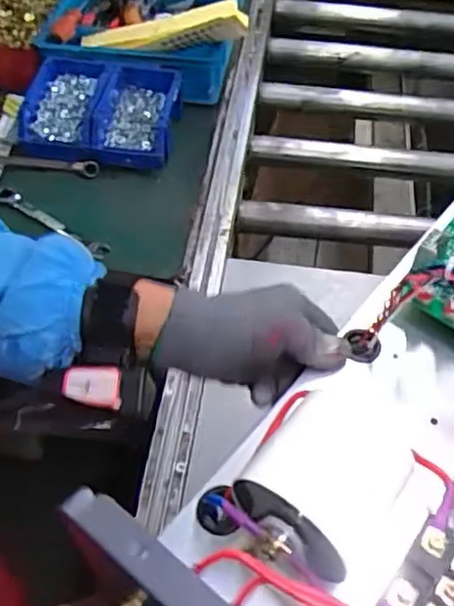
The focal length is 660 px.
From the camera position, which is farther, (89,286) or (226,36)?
(226,36)

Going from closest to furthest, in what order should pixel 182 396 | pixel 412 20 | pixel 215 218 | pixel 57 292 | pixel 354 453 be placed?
1. pixel 57 292
2. pixel 354 453
3. pixel 182 396
4. pixel 215 218
5. pixel 412 20

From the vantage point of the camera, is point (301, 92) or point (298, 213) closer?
point (298, 213)

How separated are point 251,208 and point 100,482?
756mm

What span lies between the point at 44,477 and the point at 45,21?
0.90 m

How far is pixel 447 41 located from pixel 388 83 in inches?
5.42

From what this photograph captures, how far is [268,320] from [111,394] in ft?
0.38

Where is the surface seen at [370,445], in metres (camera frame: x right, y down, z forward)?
(0.105, 0.103, 0.480)

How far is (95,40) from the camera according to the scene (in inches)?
38.39

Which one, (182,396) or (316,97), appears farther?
(316,97)

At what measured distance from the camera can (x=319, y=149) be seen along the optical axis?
1011 mm

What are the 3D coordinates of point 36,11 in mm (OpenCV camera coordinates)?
(-301, -463, 1041)

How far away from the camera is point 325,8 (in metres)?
1.25

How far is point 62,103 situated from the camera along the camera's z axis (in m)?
0.93

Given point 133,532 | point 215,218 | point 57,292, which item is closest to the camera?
point 133,532

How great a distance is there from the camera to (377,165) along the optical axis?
1.01m

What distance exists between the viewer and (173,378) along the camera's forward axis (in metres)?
0.75

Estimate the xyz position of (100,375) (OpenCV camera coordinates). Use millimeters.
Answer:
(-84, 48, 448)

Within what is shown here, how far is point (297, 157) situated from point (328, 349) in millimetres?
619

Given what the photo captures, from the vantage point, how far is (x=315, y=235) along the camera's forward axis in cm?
93.3

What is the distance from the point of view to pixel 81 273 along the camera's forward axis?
448mm

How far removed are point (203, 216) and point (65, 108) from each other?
0.828ft

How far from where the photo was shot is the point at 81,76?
0.95 metres
